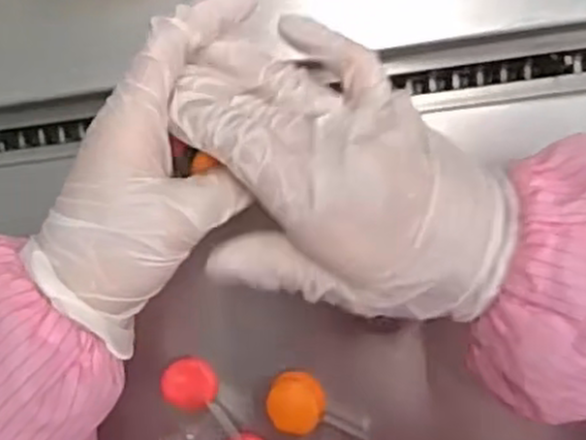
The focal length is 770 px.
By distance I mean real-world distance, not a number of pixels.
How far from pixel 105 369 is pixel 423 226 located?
128mm

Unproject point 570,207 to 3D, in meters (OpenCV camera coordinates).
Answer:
(0.095, -0.004, 0.277)

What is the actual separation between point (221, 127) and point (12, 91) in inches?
8.43

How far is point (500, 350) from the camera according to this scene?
29.1 centimetres

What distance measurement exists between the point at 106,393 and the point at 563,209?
0.582ft

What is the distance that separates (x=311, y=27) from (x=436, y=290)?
4.51 inches

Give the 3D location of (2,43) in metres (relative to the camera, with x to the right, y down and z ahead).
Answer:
(-0.161, -0.098, 0.414)

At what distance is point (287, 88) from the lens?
0.960 feet

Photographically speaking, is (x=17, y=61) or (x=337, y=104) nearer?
(x=337, y=104)

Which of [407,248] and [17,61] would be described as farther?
[17,61]

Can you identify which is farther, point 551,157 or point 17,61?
point 17,61

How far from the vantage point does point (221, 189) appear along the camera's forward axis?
28.5cm

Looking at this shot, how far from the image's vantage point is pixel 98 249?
27.1cm

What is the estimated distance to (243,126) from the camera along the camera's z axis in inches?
10.53

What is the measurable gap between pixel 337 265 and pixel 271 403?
15.4 centimetres

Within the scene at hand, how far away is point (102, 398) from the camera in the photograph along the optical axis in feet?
0.923

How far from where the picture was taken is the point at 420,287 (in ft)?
0.930

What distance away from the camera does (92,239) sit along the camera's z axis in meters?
0.272

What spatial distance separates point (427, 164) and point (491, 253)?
3.9 centimetres

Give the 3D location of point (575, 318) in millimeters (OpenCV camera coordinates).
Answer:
(96, 34, 273)

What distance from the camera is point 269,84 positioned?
293 millimetres
